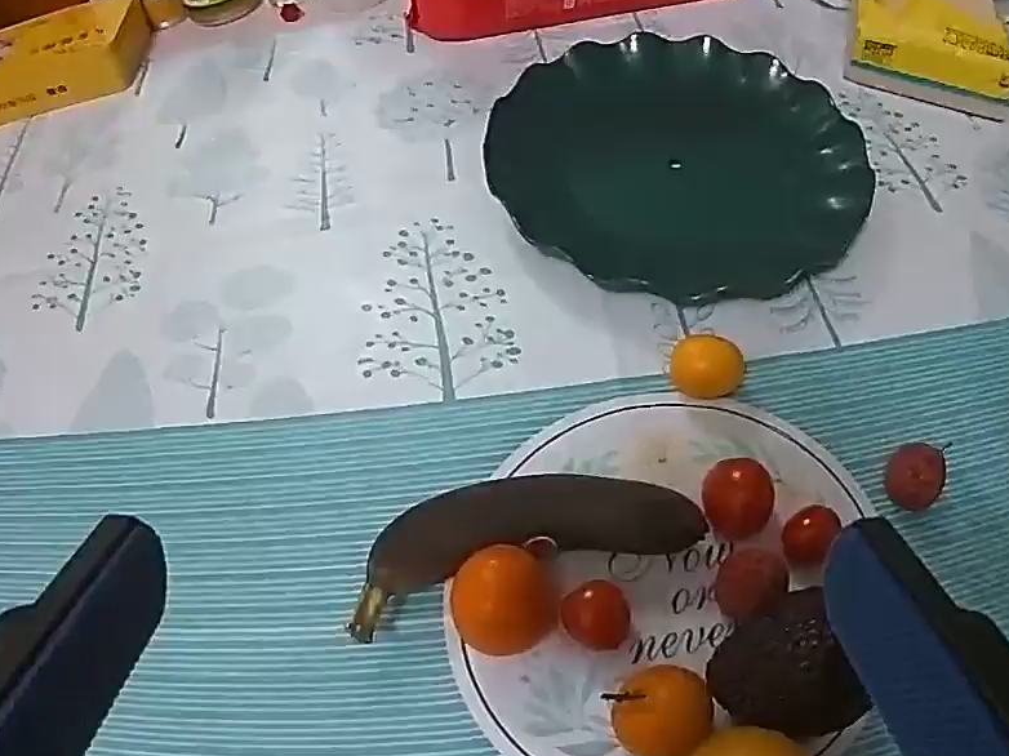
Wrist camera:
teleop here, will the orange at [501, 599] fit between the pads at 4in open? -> yes
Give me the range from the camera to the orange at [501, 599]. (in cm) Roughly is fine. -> The camera is 29cm from the orange at [501, 599].
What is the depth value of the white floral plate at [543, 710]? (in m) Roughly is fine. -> Roughly 0.30m from the viewpoint.
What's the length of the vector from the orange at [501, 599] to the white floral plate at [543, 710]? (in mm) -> I get 56mm.
